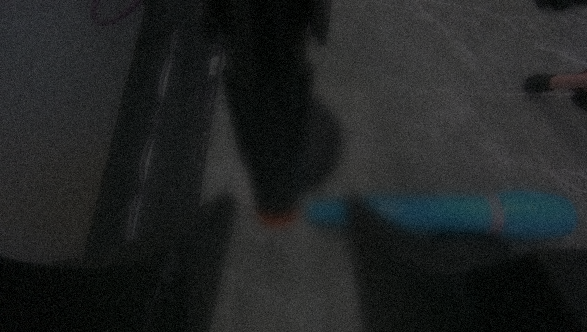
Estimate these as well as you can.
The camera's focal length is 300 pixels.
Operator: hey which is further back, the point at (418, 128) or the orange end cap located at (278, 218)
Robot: point at (418, 128)
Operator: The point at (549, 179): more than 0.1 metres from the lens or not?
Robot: yes
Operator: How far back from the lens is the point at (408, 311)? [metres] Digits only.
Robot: 0.064
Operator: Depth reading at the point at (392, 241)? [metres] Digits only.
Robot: 0.087
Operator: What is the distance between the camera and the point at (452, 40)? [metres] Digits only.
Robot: 0.369
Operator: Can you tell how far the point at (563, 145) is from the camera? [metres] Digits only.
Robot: 0.318
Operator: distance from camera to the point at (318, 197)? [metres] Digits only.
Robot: 0.321
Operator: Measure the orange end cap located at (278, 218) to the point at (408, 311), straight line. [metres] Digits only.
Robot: 0.141
